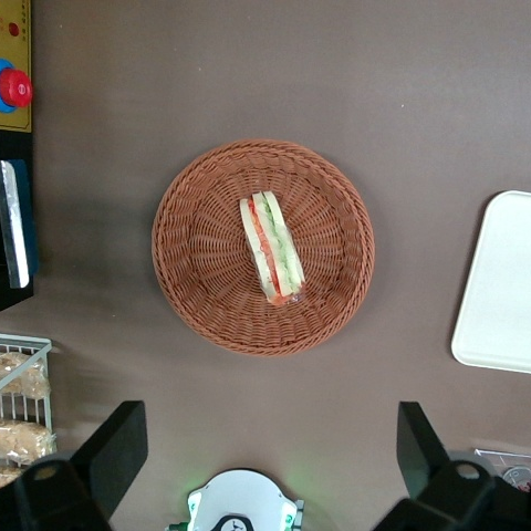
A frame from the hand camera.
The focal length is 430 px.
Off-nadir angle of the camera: 18 deg
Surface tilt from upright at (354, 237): 30 deg
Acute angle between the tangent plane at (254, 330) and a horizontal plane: 48 deg
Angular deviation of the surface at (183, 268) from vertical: 36 deg
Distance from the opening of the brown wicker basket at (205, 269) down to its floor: 45 mm
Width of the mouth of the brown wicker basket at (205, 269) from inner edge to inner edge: 274 mm
